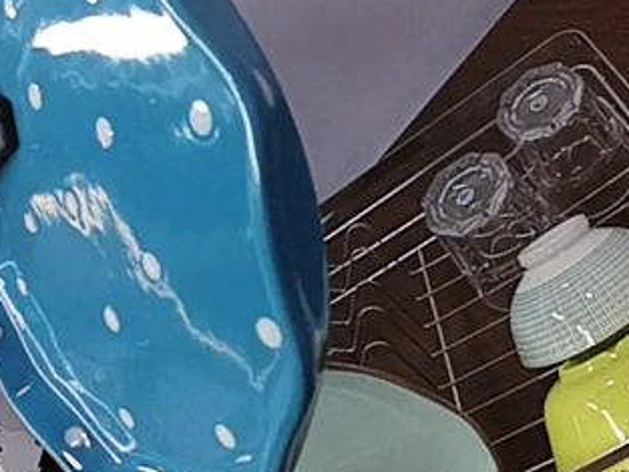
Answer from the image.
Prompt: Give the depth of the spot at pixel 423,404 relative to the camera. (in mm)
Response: 333

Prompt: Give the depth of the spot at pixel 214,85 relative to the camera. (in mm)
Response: 120

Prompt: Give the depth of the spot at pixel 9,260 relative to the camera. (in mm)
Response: 232

